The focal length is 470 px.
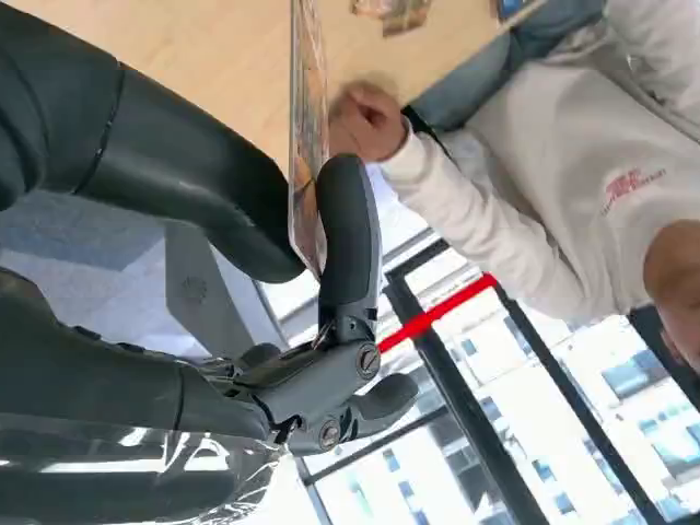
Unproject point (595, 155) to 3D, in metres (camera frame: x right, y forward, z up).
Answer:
(0.445, 0.874, 0.194)

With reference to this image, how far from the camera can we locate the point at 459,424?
3.213 m

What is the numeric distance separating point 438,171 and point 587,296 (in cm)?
43.4

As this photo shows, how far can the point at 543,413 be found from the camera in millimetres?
3066

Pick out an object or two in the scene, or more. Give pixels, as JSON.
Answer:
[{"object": "card", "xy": [307, 143]}]

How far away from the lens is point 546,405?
307.2cm

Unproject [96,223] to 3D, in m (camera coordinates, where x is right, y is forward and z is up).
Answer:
(-0.938, 1.709, 0.144)

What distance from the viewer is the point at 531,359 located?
10.402 feet

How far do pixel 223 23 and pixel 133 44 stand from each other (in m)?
0.075

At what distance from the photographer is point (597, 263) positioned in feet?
2.899

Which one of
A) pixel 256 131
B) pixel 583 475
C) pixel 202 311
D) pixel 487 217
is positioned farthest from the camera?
pixel 583 475

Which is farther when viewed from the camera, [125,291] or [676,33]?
[125,291]

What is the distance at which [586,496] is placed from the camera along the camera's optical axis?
286.5 cm

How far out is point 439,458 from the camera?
334.2cm

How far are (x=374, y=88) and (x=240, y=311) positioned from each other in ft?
2.819

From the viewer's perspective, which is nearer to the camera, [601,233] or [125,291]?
[601,233]

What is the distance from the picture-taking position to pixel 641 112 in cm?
85.1

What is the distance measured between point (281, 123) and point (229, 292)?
83.5 cm
